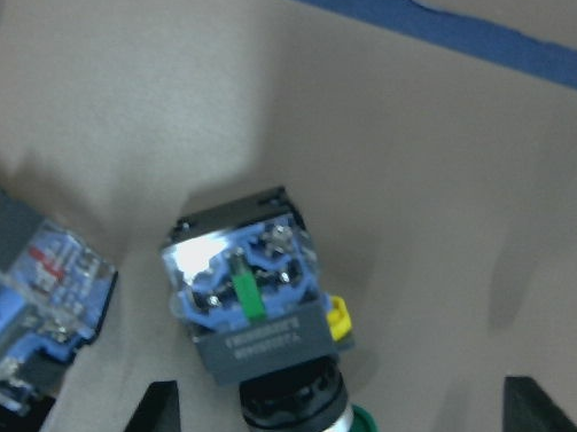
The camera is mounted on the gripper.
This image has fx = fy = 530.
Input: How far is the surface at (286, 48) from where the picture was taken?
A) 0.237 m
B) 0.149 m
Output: B
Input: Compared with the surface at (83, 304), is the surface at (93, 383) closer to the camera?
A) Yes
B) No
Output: B
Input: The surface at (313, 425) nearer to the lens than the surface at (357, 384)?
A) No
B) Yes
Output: B
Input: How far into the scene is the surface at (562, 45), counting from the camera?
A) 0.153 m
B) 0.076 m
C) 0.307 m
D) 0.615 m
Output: A
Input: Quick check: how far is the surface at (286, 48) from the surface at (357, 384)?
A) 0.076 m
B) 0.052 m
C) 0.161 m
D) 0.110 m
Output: D
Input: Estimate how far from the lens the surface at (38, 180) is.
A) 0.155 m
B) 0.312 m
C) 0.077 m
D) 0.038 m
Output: A
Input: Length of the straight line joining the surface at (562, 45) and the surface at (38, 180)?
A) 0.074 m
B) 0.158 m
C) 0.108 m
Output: B
